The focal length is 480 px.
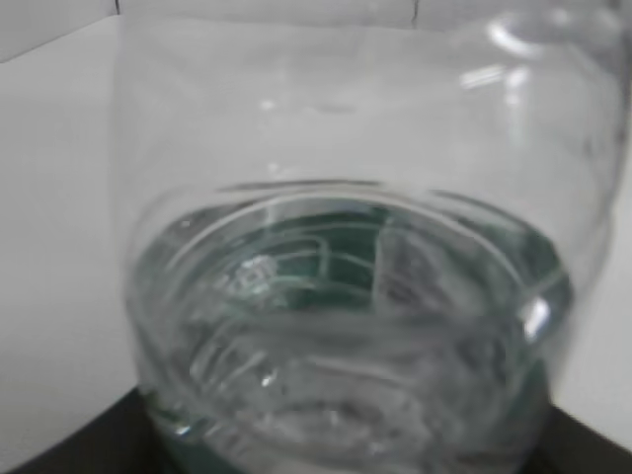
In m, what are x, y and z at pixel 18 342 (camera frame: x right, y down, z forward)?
(-0.106, 0.043, 0.175)

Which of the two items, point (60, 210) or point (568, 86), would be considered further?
point (568, 86)

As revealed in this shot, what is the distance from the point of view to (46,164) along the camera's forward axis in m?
0.291

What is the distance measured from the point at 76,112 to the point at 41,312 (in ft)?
0.732

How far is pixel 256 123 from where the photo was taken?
35.7 cm

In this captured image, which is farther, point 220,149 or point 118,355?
point 220,149

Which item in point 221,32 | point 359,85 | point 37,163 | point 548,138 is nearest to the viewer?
point 37,163

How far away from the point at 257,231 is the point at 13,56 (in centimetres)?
39.5

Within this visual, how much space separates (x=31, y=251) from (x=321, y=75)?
1.013 feet

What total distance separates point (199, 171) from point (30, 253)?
0.334 feet

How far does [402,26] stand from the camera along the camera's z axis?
0.634 m

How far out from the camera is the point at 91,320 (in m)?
0.185

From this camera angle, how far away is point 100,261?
0.216 m

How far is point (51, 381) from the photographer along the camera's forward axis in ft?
0.530

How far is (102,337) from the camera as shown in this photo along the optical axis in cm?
17.8

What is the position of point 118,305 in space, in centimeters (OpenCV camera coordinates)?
(-7.8, 3.4, 19.4)

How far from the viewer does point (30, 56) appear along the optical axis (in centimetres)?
47.8

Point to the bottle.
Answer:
[346, 296]
